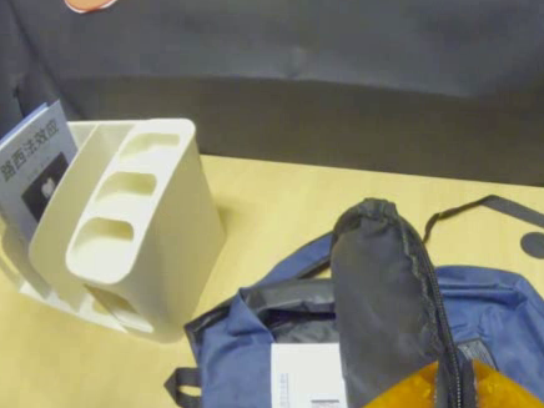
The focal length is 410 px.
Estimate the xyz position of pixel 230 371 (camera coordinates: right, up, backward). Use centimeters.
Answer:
(-6.0, -19.6, -41.4)

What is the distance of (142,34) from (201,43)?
0.144 m

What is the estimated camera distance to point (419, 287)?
161 millimetres

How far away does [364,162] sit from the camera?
0.696 m

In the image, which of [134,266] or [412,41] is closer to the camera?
[134,266]

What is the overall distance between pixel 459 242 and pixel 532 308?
187mm

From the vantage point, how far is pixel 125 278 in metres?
0.398

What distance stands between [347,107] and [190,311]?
40.9 cm

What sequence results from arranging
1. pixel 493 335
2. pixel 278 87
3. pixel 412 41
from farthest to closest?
pixel 278 87 → pixel 412 41 → pixel 493 335

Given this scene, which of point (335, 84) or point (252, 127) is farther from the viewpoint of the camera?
point (252, 127)

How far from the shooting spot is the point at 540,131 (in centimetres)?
49.8

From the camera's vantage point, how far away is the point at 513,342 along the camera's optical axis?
13.65 inches

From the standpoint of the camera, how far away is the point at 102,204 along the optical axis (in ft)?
1.596

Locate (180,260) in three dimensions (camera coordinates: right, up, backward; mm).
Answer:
(-120, -75, -509)

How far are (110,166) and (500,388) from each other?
0.516 m

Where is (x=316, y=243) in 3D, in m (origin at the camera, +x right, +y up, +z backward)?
(0.062, -0.062, -0.575)

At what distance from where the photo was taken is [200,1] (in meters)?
0.623

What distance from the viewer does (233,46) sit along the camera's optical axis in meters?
0.647

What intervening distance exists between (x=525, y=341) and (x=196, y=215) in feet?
1.435

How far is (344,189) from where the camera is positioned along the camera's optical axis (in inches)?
26.91

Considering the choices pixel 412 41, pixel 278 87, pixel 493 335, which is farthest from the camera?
pixel 278 87

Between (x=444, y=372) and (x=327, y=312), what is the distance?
1.119ft

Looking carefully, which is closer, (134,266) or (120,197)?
(134,266)
